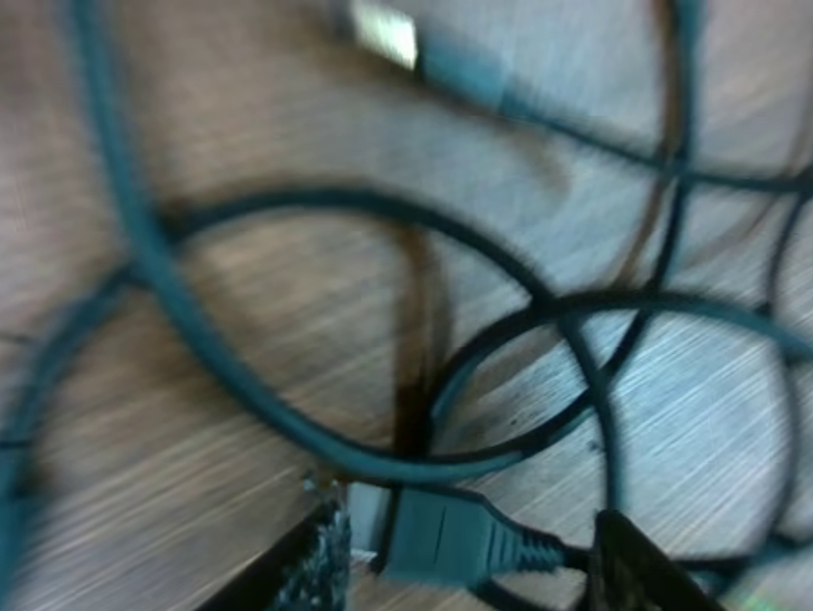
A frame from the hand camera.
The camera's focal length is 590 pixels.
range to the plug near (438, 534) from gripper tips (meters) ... 0.040
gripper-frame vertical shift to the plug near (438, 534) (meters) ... down by 0.028
